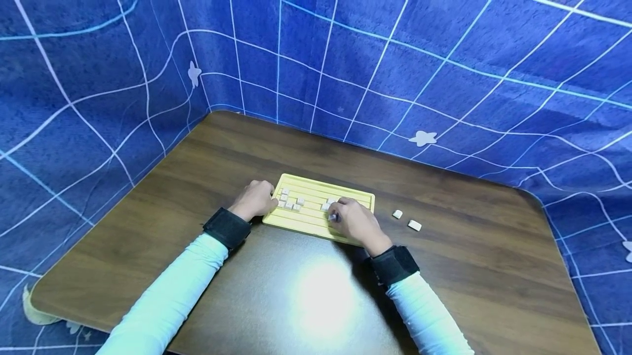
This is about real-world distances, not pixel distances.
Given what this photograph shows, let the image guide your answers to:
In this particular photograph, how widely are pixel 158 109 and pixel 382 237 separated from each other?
0.504 m

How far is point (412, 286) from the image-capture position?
37.4cm

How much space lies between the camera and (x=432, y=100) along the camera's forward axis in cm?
47.6

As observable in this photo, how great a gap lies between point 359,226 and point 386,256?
69 millimetres

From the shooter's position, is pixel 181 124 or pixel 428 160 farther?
pixel 428 160

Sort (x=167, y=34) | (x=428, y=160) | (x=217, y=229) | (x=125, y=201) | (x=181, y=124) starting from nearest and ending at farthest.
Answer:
(x=217, y=229)
(x=167, y=34)
(x=125, y=201)
(x=181, y=124)
(x=428, y=160)

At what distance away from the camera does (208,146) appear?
24.22 inches

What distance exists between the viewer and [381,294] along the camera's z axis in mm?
455

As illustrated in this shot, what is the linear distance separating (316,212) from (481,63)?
426mm

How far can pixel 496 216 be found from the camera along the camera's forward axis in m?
0.607

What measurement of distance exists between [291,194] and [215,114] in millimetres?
397

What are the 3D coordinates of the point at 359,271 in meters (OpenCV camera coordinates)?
(0.076, 0.212, 0.476)

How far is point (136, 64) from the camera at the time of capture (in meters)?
0.348

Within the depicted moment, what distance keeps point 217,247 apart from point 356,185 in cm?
35.5

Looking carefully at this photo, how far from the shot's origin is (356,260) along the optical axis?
488 millimetres

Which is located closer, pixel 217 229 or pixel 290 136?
pixel 217 229

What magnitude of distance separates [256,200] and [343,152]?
0.331 metres

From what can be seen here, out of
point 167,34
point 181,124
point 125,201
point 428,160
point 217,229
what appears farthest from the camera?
point 428,160

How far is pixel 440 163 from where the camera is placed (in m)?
0.662

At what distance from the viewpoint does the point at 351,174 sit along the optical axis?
624 mm

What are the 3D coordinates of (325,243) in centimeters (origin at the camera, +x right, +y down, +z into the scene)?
(0.7, 15.6, 49.7)

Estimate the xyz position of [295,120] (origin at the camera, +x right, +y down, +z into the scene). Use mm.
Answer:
(-74, -179, 668)

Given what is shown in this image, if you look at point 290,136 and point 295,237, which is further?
point 290,136
